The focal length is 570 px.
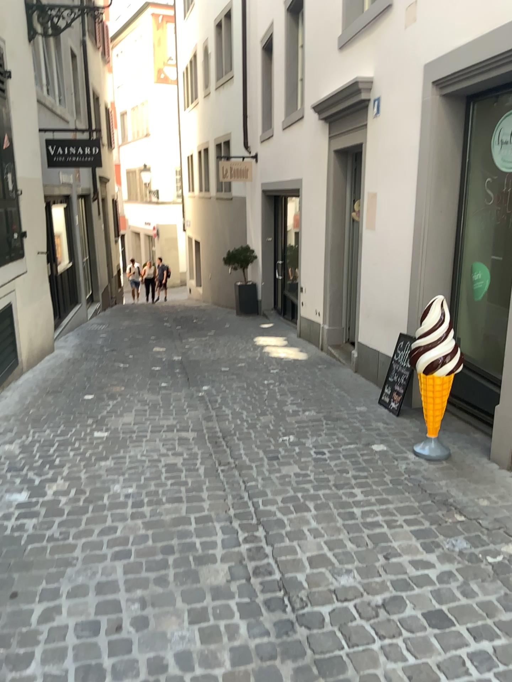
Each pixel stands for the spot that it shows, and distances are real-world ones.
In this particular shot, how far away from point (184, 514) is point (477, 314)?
2647 mm

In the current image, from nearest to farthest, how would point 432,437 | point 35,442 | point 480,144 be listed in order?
point 432,437 → point 35,442 → point 480,144

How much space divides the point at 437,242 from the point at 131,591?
3105 millimetres

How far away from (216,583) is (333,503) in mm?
823

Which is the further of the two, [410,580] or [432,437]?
[432,437]

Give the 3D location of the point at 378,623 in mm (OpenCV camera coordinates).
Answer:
(417, 977, 1953)

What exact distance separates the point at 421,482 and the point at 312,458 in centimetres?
68

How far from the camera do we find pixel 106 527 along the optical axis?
2.61 metres

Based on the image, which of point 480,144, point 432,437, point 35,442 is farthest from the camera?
point 480,144

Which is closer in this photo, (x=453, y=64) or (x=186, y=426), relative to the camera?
(x=453, y=64)

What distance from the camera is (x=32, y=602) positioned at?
6.90 feet

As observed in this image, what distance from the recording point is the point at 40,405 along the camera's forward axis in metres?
4.61

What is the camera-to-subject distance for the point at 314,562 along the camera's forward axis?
7.59 ft

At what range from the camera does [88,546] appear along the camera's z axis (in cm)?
245

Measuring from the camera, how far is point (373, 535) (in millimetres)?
2490

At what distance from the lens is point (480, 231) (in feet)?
13.7

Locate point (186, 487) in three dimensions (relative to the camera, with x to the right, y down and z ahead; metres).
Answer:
(-0.38, 0.79, 3.04)

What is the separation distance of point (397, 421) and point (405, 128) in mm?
2237

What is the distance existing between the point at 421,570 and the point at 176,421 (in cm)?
238

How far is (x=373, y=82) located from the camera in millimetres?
4871

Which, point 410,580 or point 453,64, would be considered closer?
point 410,580

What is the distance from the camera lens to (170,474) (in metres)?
3.21

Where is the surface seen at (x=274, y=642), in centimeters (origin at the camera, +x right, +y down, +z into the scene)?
(6, 101, 189)
